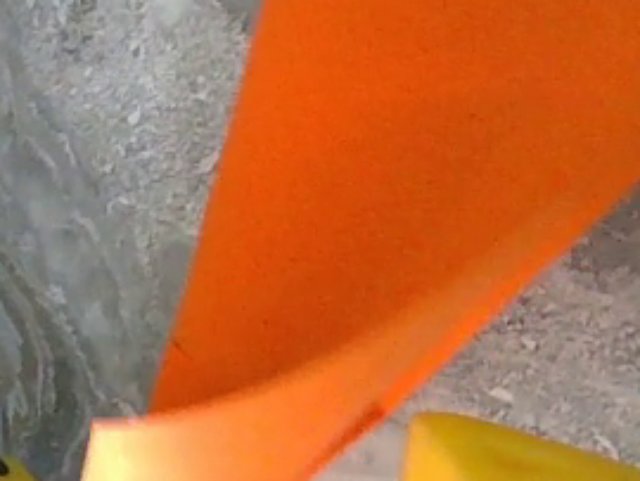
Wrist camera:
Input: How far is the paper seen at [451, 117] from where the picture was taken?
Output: 14.3 centimeters.
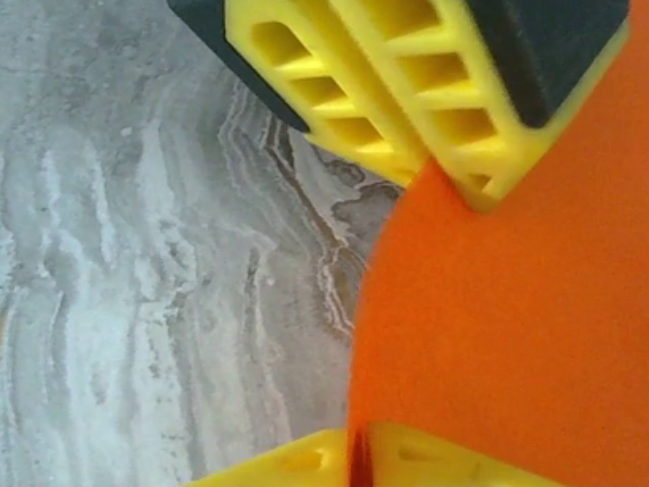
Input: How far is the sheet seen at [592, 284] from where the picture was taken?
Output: 13.8 centimeters.
